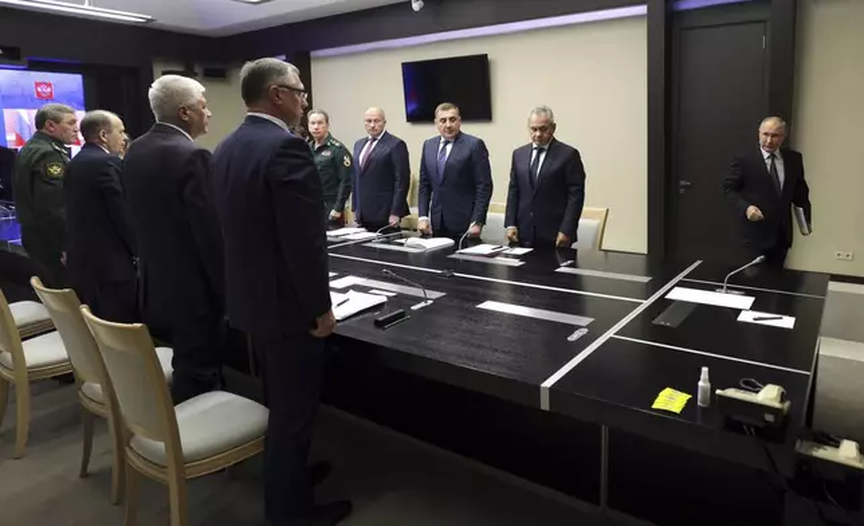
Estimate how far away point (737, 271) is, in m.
2.660
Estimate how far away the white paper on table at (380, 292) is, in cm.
256.3
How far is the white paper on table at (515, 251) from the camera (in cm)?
329.0
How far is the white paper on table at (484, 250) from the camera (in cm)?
332.6
